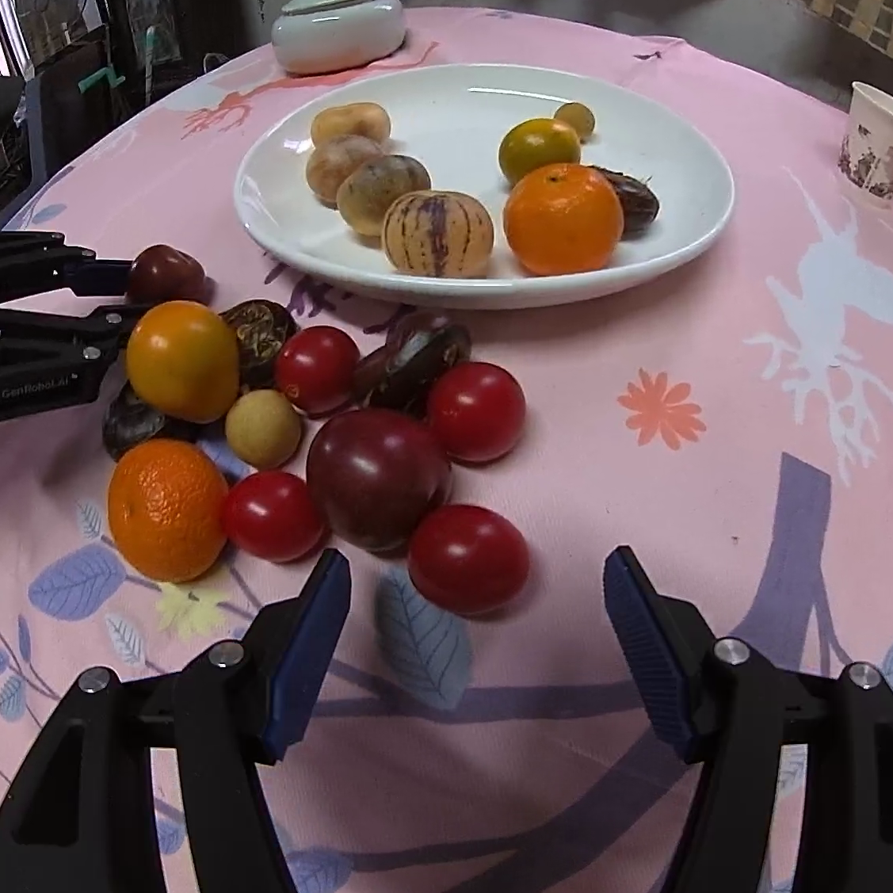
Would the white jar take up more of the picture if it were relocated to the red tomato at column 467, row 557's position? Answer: Yes
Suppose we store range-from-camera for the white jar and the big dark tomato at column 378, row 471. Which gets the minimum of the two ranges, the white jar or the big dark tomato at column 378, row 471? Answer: The big dark tomato
